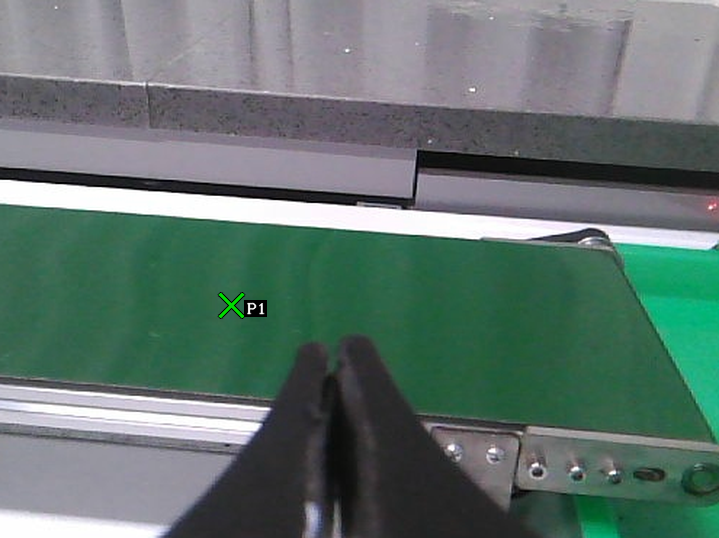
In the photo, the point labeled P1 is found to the left of the gripper.
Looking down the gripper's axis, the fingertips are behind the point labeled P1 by 205 millimeters.
